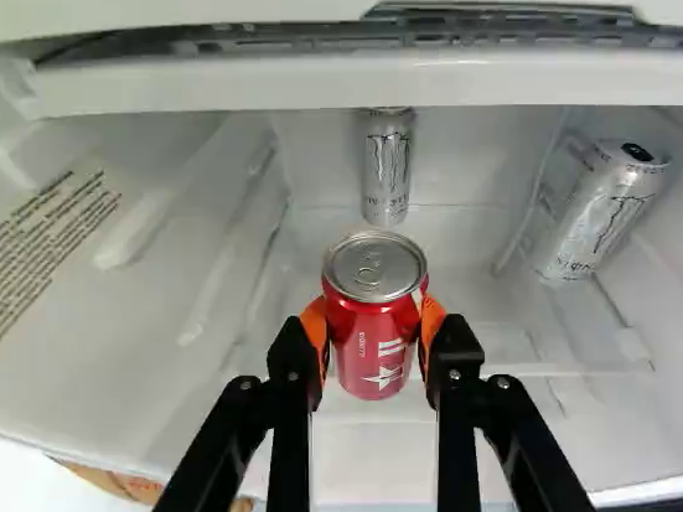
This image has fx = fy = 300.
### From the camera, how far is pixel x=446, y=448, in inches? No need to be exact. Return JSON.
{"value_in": 4}

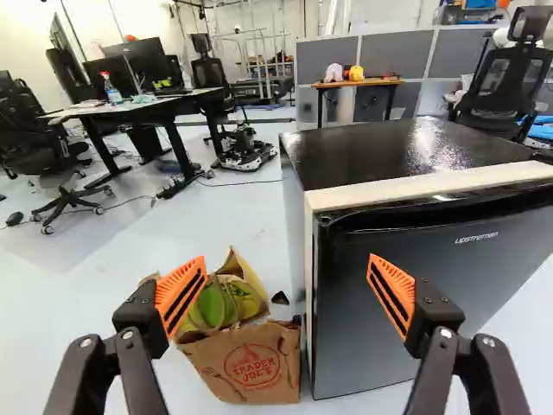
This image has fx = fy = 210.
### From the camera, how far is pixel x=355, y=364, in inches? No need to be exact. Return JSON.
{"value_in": 20}

